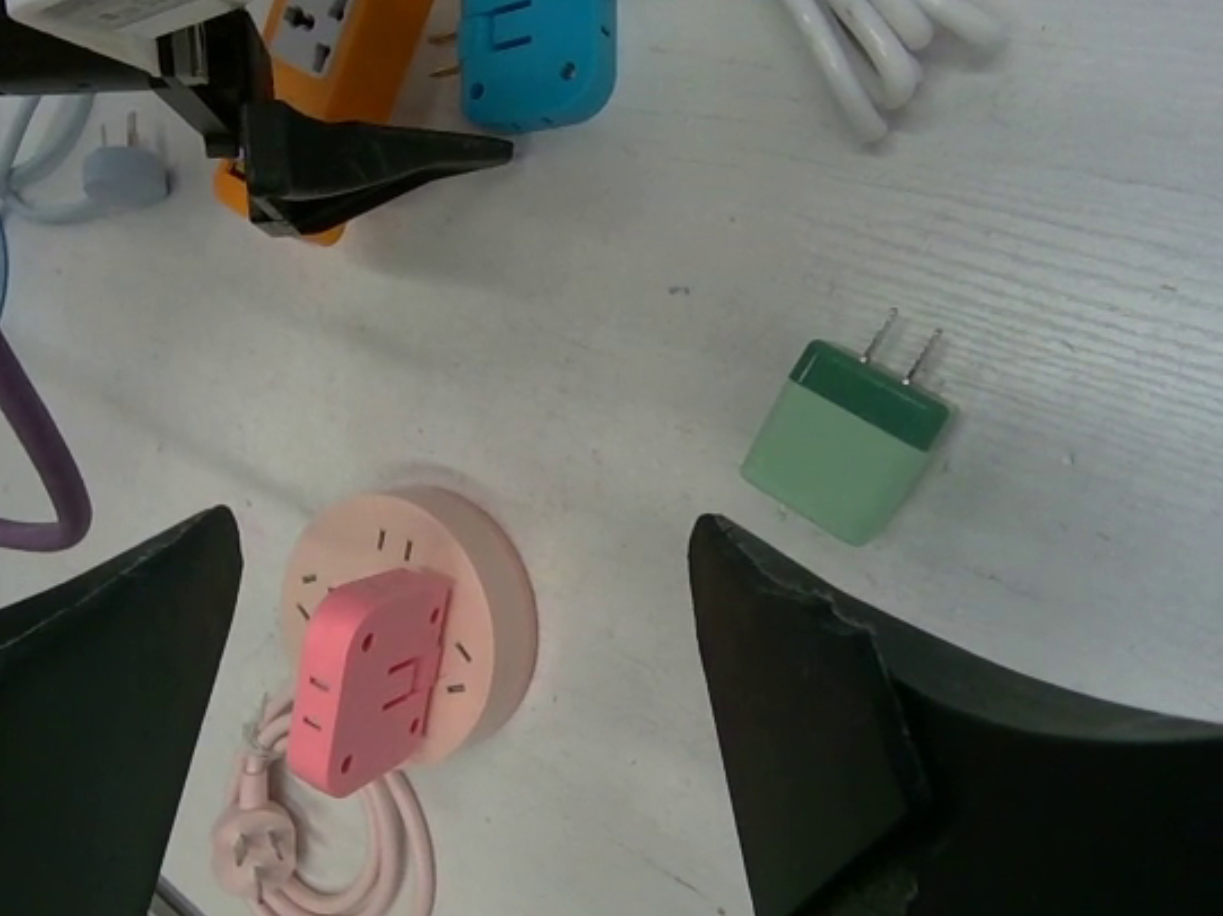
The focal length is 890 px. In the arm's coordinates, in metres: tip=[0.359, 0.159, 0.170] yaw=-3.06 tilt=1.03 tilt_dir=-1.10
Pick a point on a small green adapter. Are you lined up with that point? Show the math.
Small green adapter: at (844, 448)
Spot straight below the gripper: (743, 500)
Offset right in the picture ≈ 0.036 m
Offset up in the picture ≈ 0.016 m
Picture right, in the arm's axes = (cos(yaw), sin(yaw)) = (cos(-3.06), sin(-3.06)) = (-0.997, -0.082)
Picture up, in the arm's axes = (-sin(yaw), cos(yaw)) = (0.082, -0.997)
Move = offset right × picture right + offset up × picture up = 0.036 × (-0.997, -0.082) + 0.016 × (0.082, -0.997) = (-0.035, -0.019) m
New position = tip + move = (0.359, 0.159) + (-0.035, -0.019) = (0.324, 0.140) m
Length of the move = √((-0.035)² + (-0.019)²) = 0.040 m
Lined up (within 0.02 m)? 0.040 ≥ 0.02, so no
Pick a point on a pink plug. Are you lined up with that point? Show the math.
Pink plug: at (376, 634)
Spot straight below the gripper: (743, 500)
Offset right in the picture ≈ -0.090 m
Offset up in the picture ≈ -0.040 m
Picture right, in the arm's axes = (cos(yaw), sin(yaw)) = (cos(-3.06), sin(-3.06)) = (-0.997, -0.082)
Picture up, in the arm's axes = (-sin(yaw), cos(yaw)) = (0.082, -0.997)
Move = offset right × picture right + offset up × picture up = -0.090 × (-0.997, -0.082) + (-0.040) × (0.082, -0.997) = (0.086, 0.047) m
New position = tip + move = (0.359, 0.159) + (0.086, 0.047) = (0.445, 0.206) m
Length of the move = √(0.086² + 0.047²) = 0.098 m
Lined up (within 0.02 m)? 0.098 ≥ 0.02, so no
